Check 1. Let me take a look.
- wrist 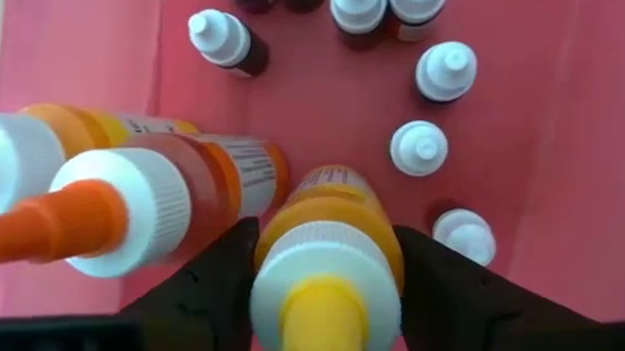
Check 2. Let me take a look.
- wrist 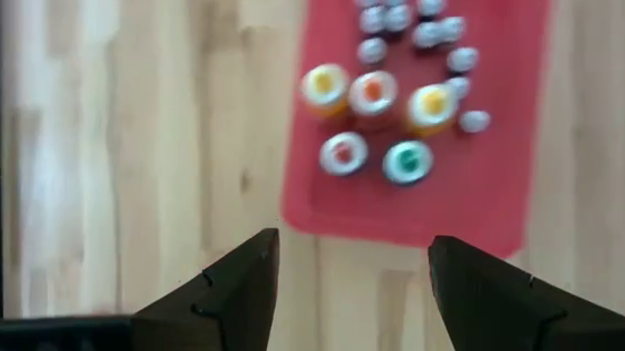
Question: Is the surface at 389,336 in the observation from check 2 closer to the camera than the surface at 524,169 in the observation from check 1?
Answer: nope

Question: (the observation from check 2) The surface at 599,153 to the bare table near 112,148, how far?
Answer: 50.9cm

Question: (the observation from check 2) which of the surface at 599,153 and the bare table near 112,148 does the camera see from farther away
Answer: the bare table near 112,148

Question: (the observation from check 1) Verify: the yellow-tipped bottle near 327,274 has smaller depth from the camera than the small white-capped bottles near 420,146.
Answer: yep

